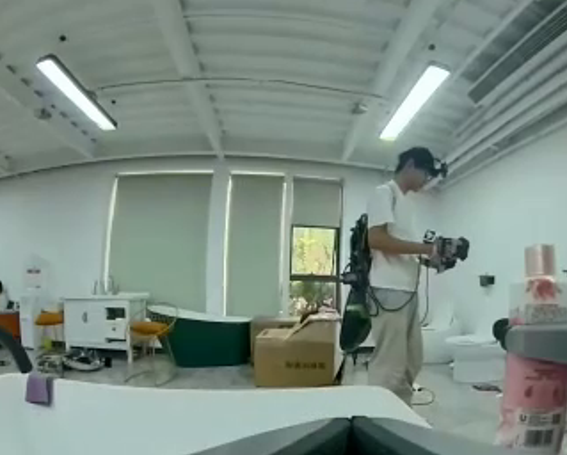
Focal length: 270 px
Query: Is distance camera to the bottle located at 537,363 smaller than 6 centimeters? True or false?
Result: False
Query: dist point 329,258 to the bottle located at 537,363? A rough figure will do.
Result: ~370 centimeters
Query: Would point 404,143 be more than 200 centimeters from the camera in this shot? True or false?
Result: True
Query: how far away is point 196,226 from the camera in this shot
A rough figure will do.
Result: ~372 centimeters
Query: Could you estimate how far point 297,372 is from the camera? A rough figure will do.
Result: ~208 centimeters
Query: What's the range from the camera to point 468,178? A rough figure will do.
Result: ~303 centimeters
